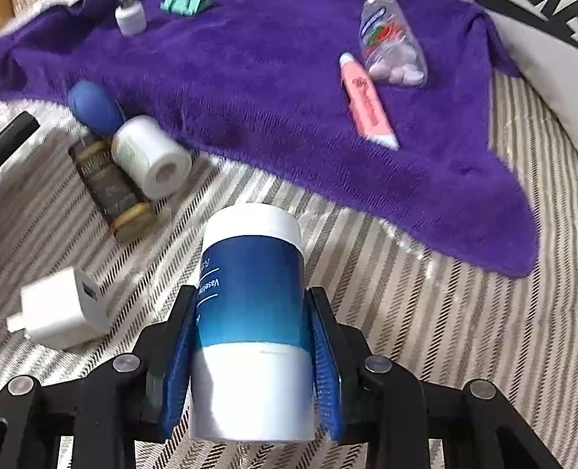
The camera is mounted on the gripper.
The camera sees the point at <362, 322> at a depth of 14.1 cm.
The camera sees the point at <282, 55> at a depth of 21.5 cm.
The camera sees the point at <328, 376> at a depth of 8.2 cm.
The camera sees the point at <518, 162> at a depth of 18.5 cm.
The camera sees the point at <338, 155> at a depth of 14.2 cm.
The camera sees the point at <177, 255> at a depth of 15.2 cm.
